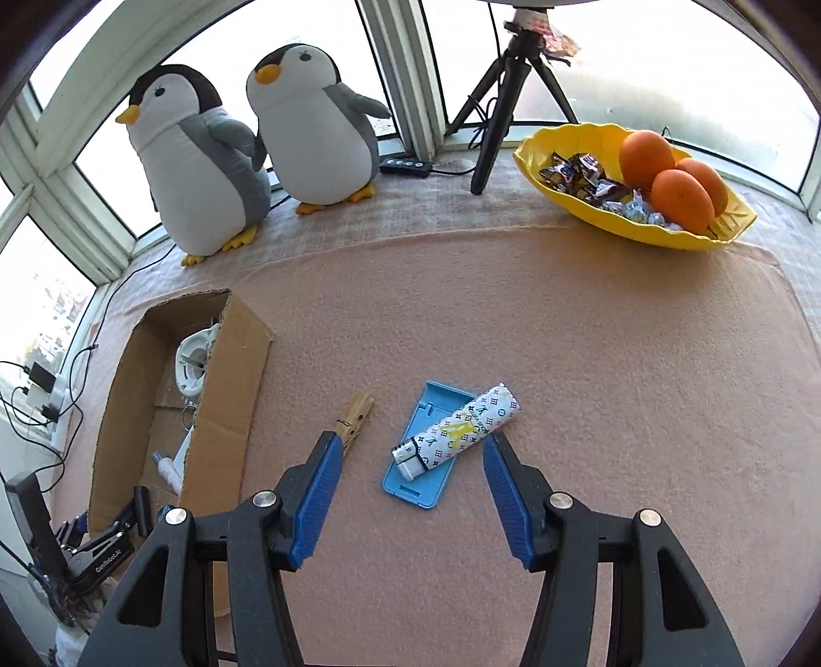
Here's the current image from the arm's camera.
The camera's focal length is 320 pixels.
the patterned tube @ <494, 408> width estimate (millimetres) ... 22
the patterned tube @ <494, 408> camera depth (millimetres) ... 185
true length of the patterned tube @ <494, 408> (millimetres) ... 81
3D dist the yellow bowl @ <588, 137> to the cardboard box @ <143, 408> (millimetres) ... 597
